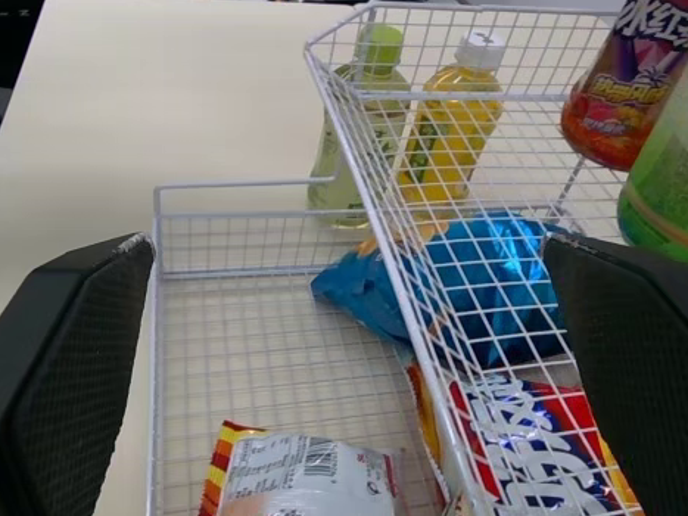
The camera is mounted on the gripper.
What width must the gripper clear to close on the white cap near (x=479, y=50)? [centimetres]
The width across the white cap near (x=479, y=50) works out to 2.9cm.

